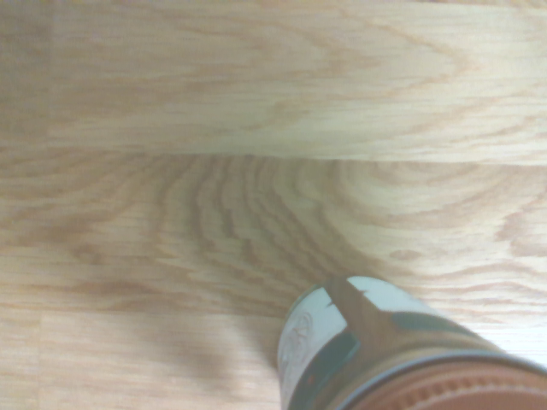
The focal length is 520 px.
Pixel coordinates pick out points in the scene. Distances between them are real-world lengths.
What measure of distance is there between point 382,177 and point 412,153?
0.012 meters

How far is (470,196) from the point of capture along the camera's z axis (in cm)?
16.4

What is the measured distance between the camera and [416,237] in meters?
0.163

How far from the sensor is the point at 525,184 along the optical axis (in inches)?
6.46

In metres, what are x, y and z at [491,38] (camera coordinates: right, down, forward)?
(0.068, -0.053, 0.164)

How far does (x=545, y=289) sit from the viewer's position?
6.48 inches

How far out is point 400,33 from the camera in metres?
0.163

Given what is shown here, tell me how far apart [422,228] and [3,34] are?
143 mm

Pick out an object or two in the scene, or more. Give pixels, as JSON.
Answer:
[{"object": "jar", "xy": [376, 359]}]

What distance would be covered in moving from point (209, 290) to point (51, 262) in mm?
49

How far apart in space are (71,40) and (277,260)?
0.305 feet

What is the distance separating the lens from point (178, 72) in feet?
0.529

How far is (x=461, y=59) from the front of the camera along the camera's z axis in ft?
0.536

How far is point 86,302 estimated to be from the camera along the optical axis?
0.161 m

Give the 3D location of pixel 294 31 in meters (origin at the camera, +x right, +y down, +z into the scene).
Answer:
(0.007, -0.055, 0.162)
